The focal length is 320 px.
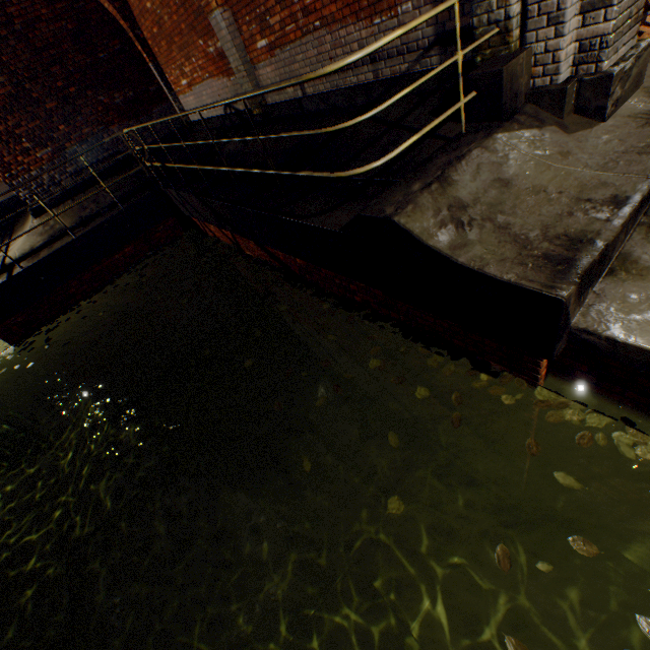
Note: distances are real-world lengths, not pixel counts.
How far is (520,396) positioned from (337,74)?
202 inches

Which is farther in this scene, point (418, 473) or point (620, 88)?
point (418, 473)

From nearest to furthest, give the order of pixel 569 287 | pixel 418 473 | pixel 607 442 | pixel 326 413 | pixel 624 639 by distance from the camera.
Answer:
pixel 569 287, pixel 607 442, pixel 624 639, pixel 418 473, pixel 326 413

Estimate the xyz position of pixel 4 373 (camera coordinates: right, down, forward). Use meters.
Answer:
(-14.70, 2.21, 14.91)

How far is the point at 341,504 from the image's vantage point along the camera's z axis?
6.37m

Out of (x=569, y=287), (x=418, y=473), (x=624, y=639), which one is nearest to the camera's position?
(x=569, y=287)

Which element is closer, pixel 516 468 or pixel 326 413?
pixel 516 468

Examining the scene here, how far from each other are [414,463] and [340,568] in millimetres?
2249

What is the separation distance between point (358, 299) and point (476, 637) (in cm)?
499

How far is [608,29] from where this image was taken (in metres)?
2.74

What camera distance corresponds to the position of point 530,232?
2.44 metres

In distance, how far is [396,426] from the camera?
632 centimetres

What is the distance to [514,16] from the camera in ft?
9.68

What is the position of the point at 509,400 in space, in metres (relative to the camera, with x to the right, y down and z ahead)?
(1.58, 0.65, 2.79)

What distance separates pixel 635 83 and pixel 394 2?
8.76 ft

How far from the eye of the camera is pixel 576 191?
259 centimetres

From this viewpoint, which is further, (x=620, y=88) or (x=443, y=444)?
(x=443, y=444)

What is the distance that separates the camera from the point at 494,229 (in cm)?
254

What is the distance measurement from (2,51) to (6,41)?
0.24 meters

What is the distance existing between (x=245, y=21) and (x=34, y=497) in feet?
42.3

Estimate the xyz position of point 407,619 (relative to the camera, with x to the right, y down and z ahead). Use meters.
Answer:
(1.26, 4.47, 4.94)

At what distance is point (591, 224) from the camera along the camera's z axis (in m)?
2.31

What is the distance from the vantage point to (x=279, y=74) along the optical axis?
5844mm
